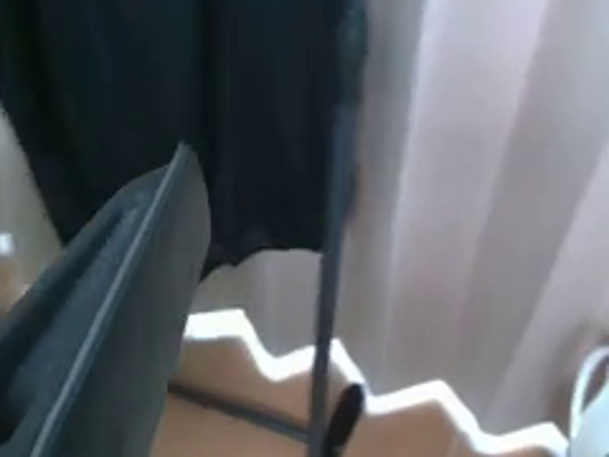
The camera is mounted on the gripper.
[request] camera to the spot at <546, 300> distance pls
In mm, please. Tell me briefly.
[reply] I'd estimate 1025 millimetres.
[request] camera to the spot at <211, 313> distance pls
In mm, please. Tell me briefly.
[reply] I'd estimate 1479 millimetres.
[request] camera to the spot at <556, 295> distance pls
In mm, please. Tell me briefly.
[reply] I'd estimate 1014 millimetres.
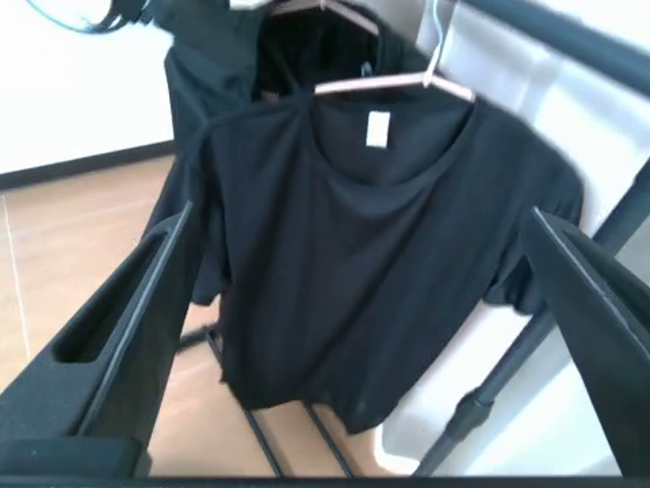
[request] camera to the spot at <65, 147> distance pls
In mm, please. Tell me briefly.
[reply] I'd estimate 1806 millimetres.
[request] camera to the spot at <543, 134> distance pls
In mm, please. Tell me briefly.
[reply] I'd estimate 509 millimetres.
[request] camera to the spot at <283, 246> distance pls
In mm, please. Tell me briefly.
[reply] I'd estimate 534 millimetres.
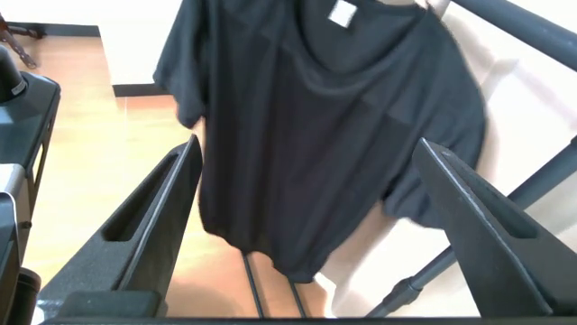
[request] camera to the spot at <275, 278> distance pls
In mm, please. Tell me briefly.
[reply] I'd estimate 1264 millimetres.
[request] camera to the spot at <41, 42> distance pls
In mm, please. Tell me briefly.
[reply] I'd estimate 2054 millimetres.
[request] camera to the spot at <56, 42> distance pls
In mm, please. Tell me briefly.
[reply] I'd estimate 2090 millimetres.
